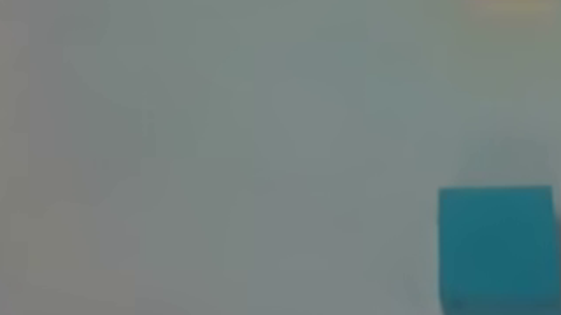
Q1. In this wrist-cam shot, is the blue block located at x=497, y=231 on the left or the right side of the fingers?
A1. Right.

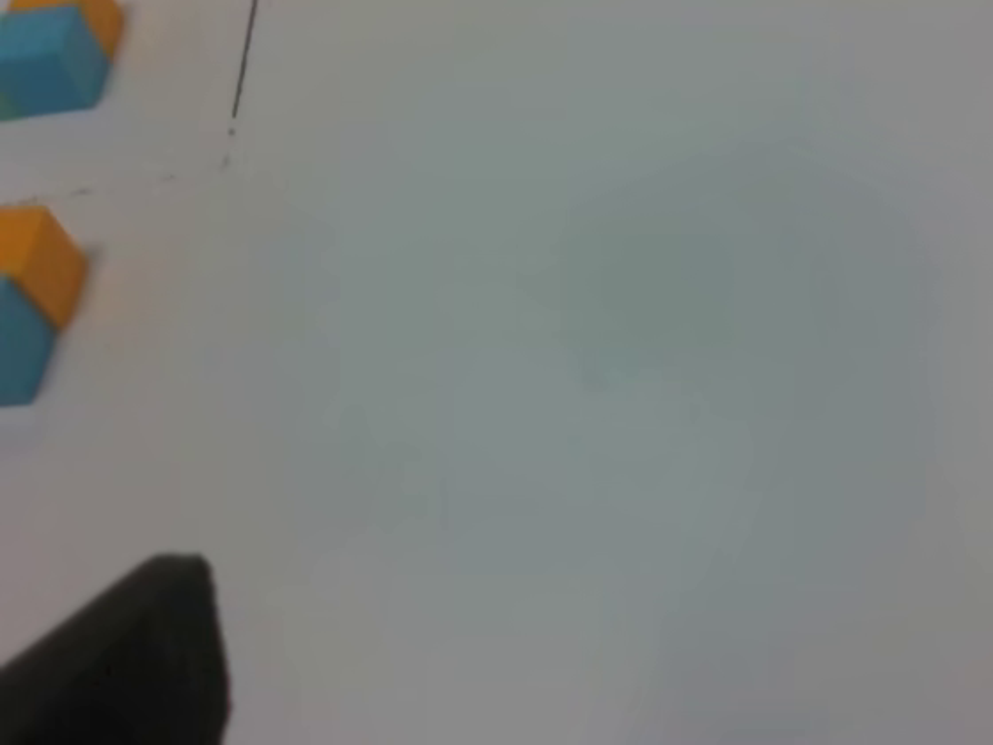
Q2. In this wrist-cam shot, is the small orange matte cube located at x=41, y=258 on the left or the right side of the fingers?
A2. Left.

